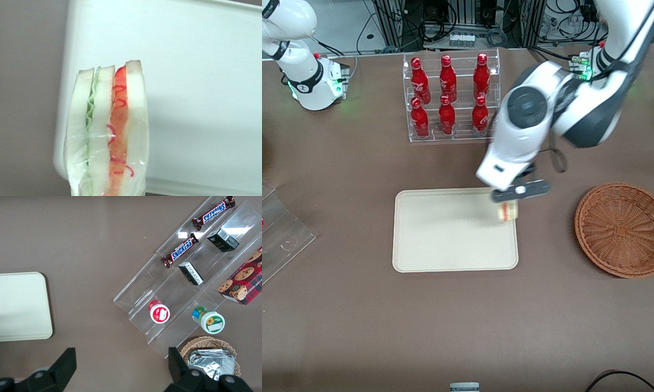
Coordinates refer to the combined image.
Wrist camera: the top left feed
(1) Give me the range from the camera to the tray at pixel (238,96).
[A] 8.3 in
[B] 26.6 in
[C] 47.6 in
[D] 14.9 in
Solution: D
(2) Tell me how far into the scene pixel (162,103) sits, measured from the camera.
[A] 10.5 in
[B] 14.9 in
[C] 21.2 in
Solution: B
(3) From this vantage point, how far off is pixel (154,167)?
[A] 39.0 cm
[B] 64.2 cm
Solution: A
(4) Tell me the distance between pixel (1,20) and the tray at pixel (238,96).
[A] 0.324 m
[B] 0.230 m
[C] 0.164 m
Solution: A
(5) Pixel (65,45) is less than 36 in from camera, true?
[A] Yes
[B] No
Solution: A
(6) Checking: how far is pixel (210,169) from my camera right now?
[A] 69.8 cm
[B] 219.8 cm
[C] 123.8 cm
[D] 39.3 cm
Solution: D
